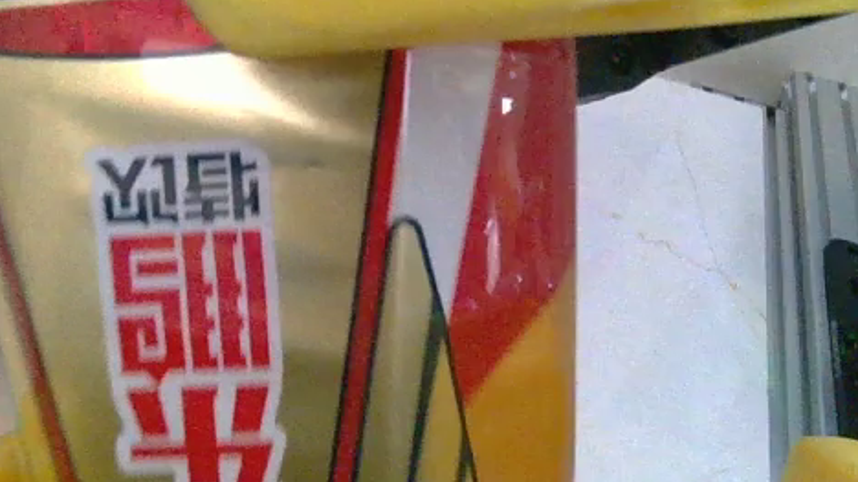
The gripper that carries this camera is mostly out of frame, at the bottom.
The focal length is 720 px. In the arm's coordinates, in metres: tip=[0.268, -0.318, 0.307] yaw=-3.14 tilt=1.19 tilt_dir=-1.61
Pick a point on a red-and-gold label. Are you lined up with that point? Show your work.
Red-and-gold label: at (281, 323)
Where the gripper would land if lowered vertically: (420, 477)
Error right in the picture ~ -0.017 m
Error up in the picture ~ -0.001 m
Picture right, in the arm's axes = (cos(yaw), sin(yaw)) = (cos(-3.14), sin(-3.14)) = (-1.000, -0.002)
Picture up, in the arm's axes = (-sin(yaw), cos(yaw)) = (0.002, -1.000)
Move = error right * picture right + error up * picture up = -0.017 * (-1.000, -0.002) + (-0.001) * (0.002, -1.000) = (0.017, 0.001) m
Target = tip + move = (0.268, -0.318) + (0.017, 0.001) = (0.285, -0.317) m
Length of the move = sqrt(0.017**2 + 0.001**2) = 0.017 m
Lined up (within 0.02 m)? 0.017 < 0.02, so yes
